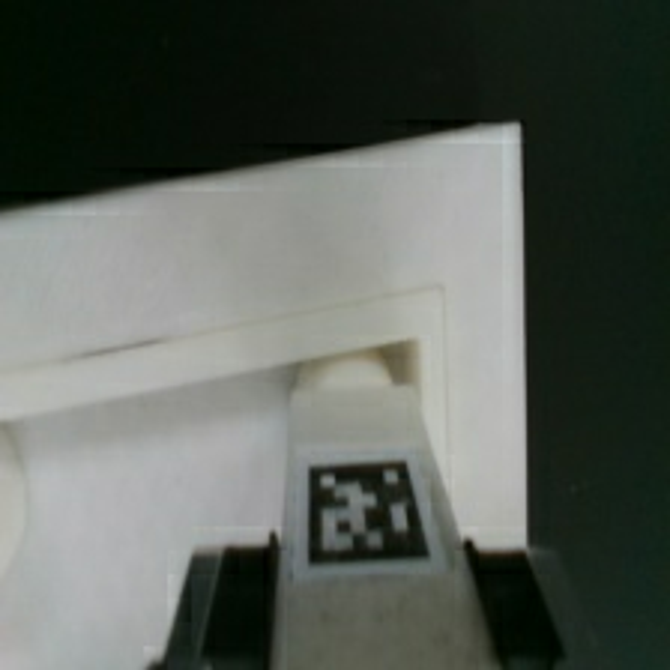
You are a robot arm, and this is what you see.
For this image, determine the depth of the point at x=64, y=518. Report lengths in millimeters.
146 mm.

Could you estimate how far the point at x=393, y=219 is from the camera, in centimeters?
11.6 cm.

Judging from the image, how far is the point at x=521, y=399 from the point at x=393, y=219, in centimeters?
4.3 cm.

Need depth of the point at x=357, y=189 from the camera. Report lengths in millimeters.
115 mm.

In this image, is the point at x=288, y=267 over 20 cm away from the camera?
No.

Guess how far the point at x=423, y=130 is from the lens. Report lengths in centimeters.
14.0 cm.

